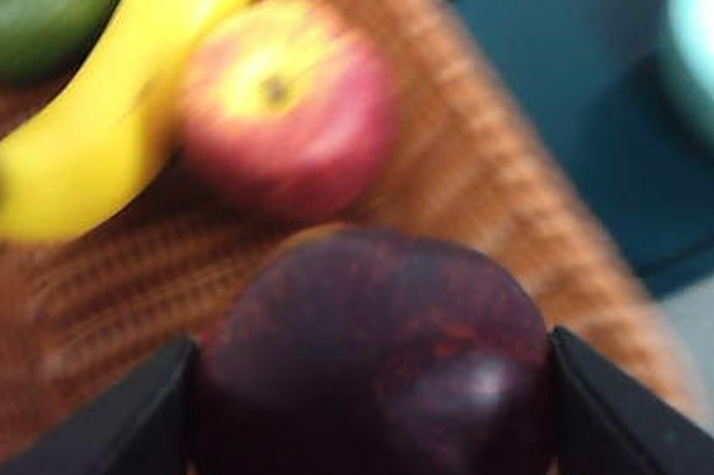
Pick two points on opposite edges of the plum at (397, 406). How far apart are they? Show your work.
Physical size: about 4.9 cm
Opposite edges: (193, 406), (548, 406)
Apparent size = 548 - 193 = 355 px
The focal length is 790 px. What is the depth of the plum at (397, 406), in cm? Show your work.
Distance = focal length * physical size / apparent size = 790 * 4.9 / 355 = 10.9 cm
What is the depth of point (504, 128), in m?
0.259
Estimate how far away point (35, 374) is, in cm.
25.5
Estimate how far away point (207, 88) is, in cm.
24.8
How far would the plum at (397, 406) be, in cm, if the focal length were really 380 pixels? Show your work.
Distance = focal length * physical size / apparent size = 380 * 4.9 / 355 = 5.2 cm
